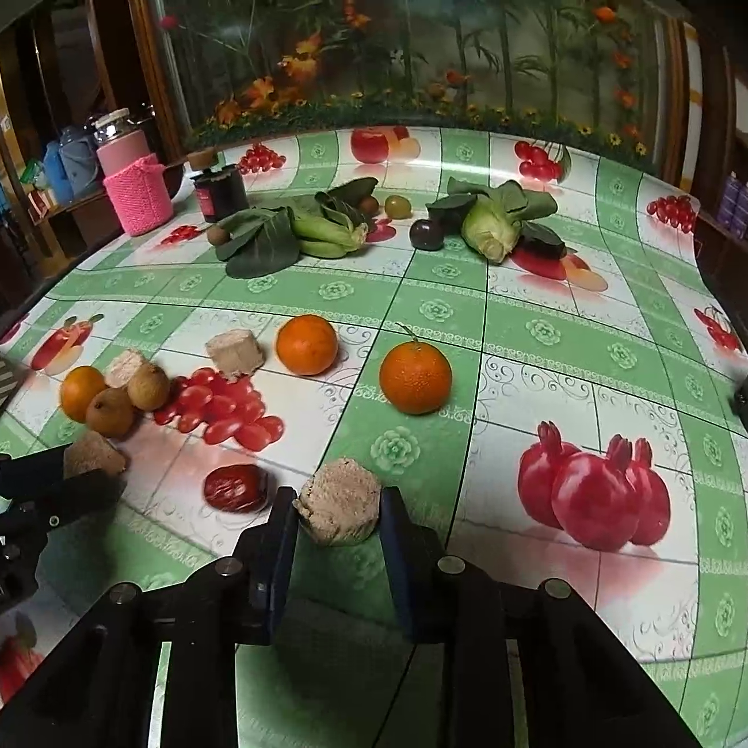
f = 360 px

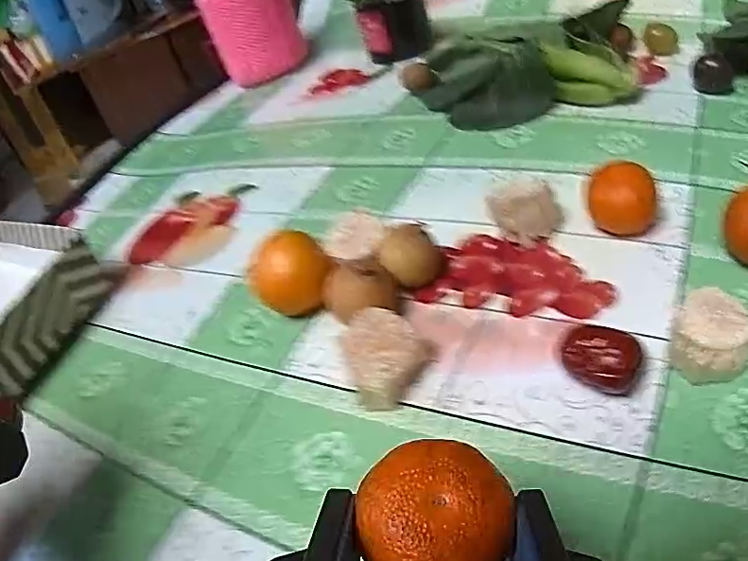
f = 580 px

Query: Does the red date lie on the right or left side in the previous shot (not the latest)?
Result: left
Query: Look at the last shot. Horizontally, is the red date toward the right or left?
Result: right
